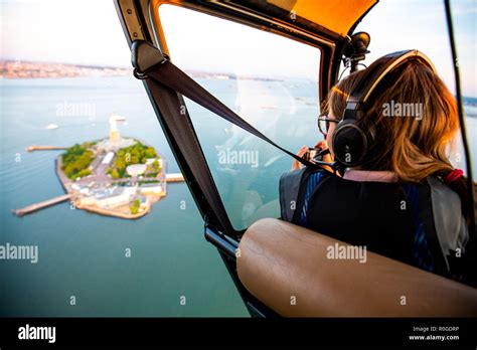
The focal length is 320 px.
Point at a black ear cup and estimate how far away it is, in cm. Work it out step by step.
Pixel: (349, 143)
Endpoints: (346, 120), (352, 166)
Size in the image = sqrt((352 - 346)^2 + (166 - 120)^2) = 46 px
Actual size ≈ 8.1 cm
Depth = focal length * actual size / size in the image = 320 * 8.1 / 46 = 56.3 cm
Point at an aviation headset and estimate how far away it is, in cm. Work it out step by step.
Pixel: (356, 108)
Endpoints: (336, 159), (400, 51)
Size in the image = sqrt((400 - 336)^2 + (159 - 51)^2) = 126 px
Actual size ≈ 21.7 cm
Depth = focal length * actual size / size in the image = 320 * 21.7 / 126 = 55.1 cm
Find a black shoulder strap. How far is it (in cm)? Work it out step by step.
Pixel: (189, 89)
Endpoints: (131, 48), (316, 165)
Size in the image = sqrt((316 - 131)^2 + (165 - 48)^2) = 219 px
Actual size ≈ 45.8 cm
Depth = focal length * actual size / size in the image = 320 * 45.8 / 219 = 66.9 cm
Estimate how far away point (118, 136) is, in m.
0.962
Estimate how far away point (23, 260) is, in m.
0.867
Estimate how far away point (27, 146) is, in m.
0.887
